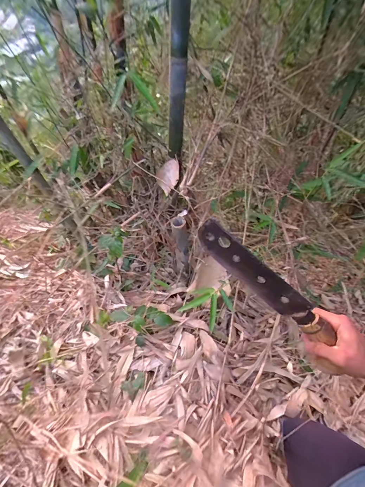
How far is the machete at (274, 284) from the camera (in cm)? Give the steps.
Opposite edges: (200, 227), (336, 344)
Physical span ≈ 28.3 cm
Span in the image = √((336 − 200)² + (344 − 227)²) = 179 px
Focal length ≈ 270 px
Distance = focal length × physical span ÷ span in the image = 270 × 28.3 ÷ 179 = 42.7 cm
